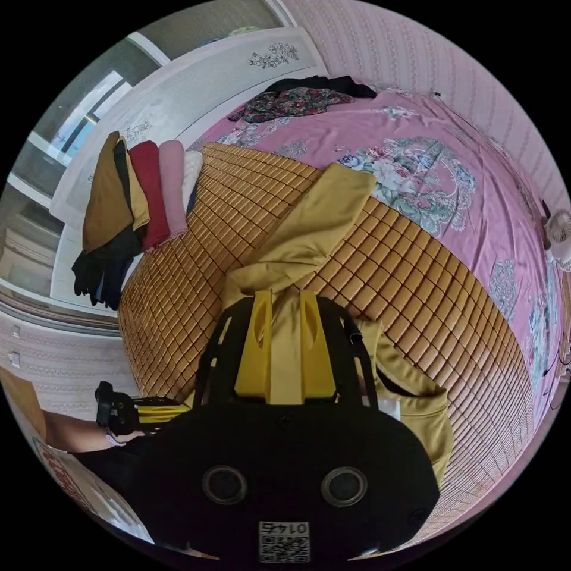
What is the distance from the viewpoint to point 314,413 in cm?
4.6

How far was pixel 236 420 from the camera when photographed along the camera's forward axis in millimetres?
44

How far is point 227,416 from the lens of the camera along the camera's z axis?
1.76 inches

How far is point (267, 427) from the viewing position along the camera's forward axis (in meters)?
0.04

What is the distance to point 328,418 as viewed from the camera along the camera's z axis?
0.145 ft

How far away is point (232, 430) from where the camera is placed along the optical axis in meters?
0.04

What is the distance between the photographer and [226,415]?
45 mm

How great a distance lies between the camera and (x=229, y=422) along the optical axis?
43mm
